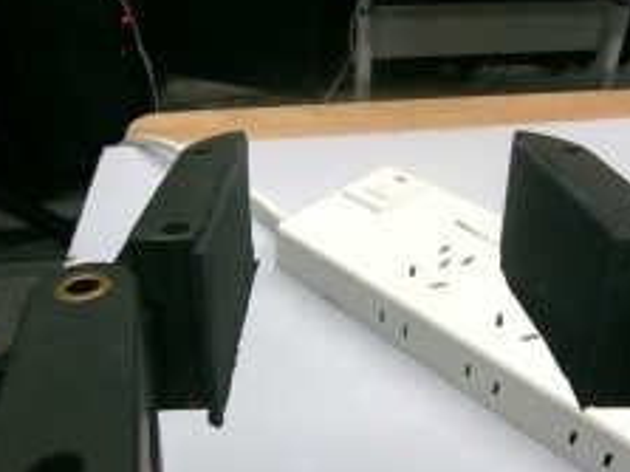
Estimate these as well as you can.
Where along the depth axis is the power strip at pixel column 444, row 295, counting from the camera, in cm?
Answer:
26.1 cm, roughly.
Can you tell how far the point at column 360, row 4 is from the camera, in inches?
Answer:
Its depth is about 66.8 in.
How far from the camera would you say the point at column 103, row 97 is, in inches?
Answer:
About 57.8 in.
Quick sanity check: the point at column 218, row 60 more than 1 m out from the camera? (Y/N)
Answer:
Y
